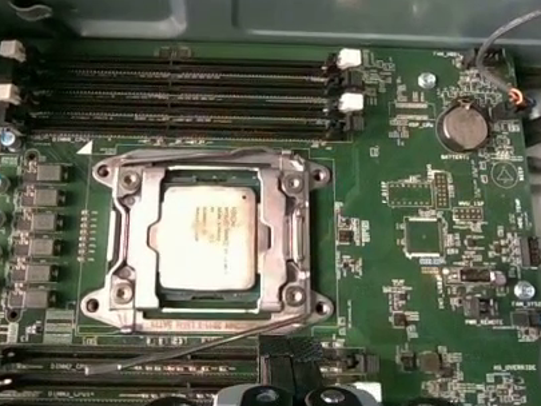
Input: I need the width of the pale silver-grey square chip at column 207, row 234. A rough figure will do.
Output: 4 cm
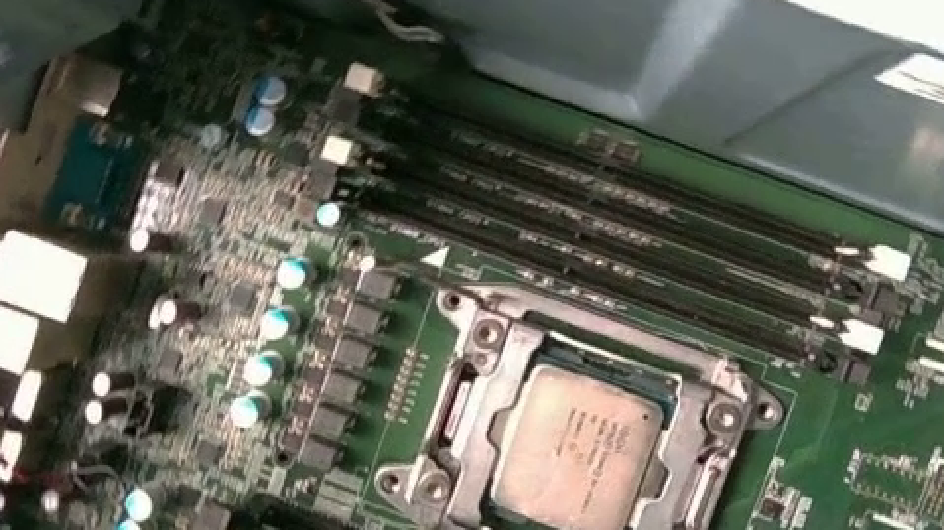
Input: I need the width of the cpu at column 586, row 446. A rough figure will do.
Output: 4 cm
